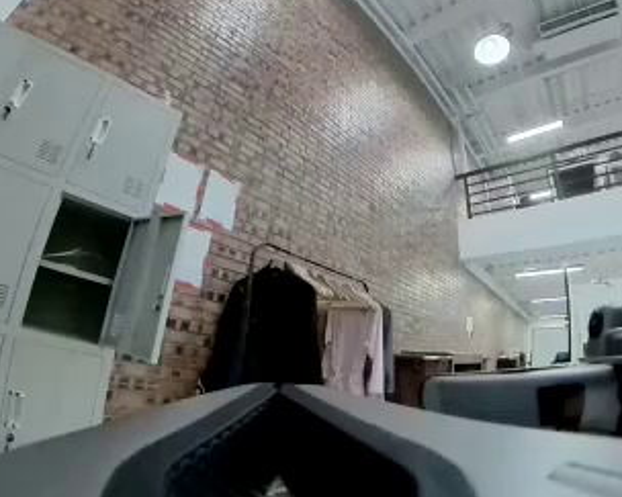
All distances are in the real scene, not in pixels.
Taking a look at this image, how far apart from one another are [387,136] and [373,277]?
164.8 cm

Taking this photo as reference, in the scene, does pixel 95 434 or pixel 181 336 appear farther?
pixel 181 336

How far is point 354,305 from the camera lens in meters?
1.83

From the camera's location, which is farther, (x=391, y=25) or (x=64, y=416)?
(x=391, y=25)

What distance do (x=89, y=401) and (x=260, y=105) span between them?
76.69 inches

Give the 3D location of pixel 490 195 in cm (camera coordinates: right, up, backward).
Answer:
(286.2, 80.7, -461.9)

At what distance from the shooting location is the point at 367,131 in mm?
2956

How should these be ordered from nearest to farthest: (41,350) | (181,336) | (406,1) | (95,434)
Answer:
(95,434)
(41,350)
(181,336)
(406,1)

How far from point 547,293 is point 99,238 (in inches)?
298.26

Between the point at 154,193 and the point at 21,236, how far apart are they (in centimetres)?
45.1

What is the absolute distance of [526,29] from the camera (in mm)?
3780

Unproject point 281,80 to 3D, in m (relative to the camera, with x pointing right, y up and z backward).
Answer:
(-0.204, 1.292, -2.169)

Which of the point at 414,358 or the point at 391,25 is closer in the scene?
the point at 414,358

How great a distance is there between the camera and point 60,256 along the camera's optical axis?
0.81 meters

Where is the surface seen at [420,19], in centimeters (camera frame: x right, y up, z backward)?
(178.2, 345.6, -397.4)

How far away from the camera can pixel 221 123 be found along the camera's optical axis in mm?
1715

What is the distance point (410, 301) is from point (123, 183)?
9.302ft

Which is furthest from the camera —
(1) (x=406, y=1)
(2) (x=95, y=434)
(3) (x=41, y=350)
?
(1) (x=406, y=1)

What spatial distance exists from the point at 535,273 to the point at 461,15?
14.820ft

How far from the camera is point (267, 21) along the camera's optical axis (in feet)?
7.09

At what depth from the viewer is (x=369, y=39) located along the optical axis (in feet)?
11.51

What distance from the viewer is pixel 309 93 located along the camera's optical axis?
7.883ft

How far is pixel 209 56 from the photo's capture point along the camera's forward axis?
1.71 metres
